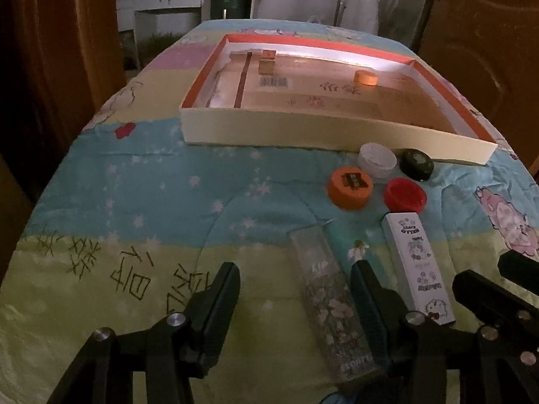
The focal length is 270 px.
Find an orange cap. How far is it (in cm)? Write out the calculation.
Pixel: (350, 186)
Edge pixels: (330, 178), (369, 197)
Size in pixels = √((369 − 330)² + (197 − 178)²) = 43 px
Actual size ≈ 2.8 cm
Distance from the camera = focal length × actual size ÷ size in pixels = 270 × 2.8 ÷ 43 = 17.6 cm
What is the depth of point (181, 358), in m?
0.063
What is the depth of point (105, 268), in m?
0.118
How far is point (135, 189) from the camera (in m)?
0.158
